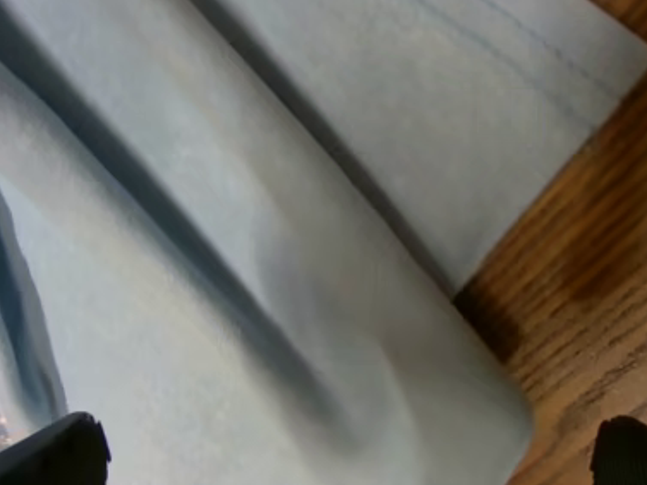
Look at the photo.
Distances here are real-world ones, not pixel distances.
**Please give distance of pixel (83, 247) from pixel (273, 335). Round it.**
6 cm

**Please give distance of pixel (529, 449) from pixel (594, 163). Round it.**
7 cm

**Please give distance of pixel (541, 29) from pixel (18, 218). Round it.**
14 cm

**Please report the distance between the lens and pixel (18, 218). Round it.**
16 cm

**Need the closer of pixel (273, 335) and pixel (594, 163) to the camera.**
pixel (594, 163)

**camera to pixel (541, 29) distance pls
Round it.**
10 cm

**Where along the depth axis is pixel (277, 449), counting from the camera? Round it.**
15 cm

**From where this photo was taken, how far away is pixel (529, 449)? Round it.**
13 cm

